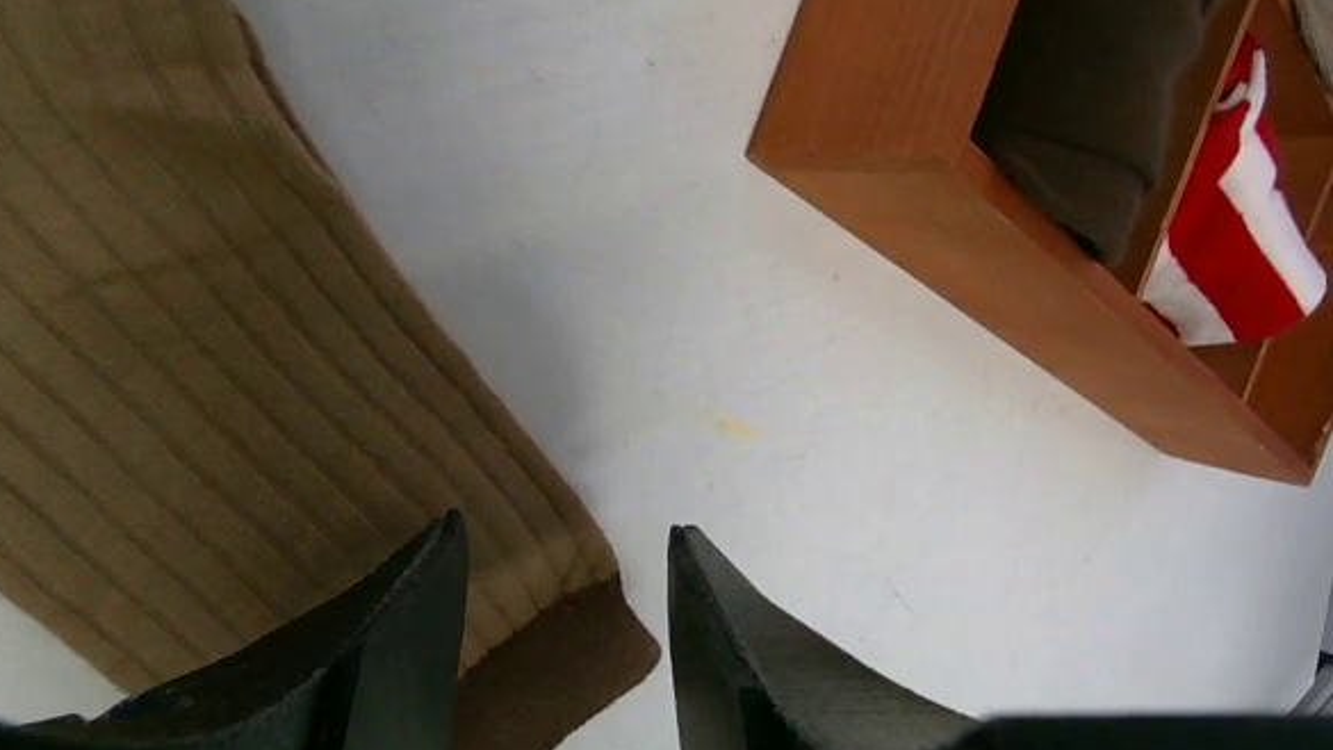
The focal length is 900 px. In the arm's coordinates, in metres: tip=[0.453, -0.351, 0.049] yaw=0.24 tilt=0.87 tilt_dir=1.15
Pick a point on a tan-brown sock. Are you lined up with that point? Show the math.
Tan-brown sock: pixel (149, 295)
Spot straight below the gripper: (496, 506)
Offset right in the picture: about -0.057 m
Offset up in the picture: about 0.042 m
Picture right, in the arm's axes = (cos(yaw), sin(yaw)) = (cos(0.24), sin(0.24)) = (0.971, 0.238)
Picture up, in the arm's axes = (-sin(yaw), cos(yaw)) = (-0.238, 0.971)
Move = offset right * picture right + offset up * picture up = -0.057 * (0.971, 0.238) + 0.042 * (-0.238, 0.971) = (-0.065, 0.027) m
New position = tip + move = (0.453, -0.351) + (-0.065, 0.027) = (0.388, -0.324) m
Length of the move = sqrt((-0.065)^2 + 0.027^2) = 0.070 m
Lined up (within 0.02 m)? 0.070 >= 0.02, so no
